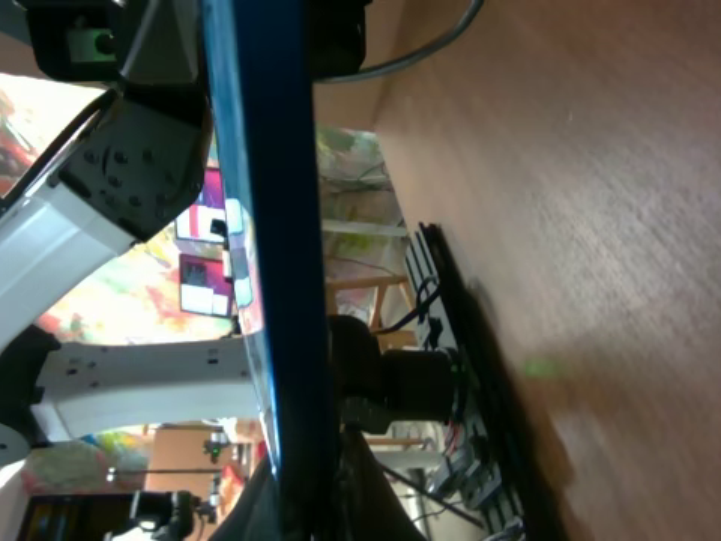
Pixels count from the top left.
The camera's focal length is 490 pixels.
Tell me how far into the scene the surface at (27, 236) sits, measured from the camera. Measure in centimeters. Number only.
25.3
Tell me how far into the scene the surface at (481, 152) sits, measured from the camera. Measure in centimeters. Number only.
47.5
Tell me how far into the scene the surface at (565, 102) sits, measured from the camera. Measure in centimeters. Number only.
36.2
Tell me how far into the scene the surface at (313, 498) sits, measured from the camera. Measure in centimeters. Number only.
6.6
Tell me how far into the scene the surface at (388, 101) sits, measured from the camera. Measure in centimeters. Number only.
76.8
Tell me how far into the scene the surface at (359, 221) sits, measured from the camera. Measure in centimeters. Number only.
272.9
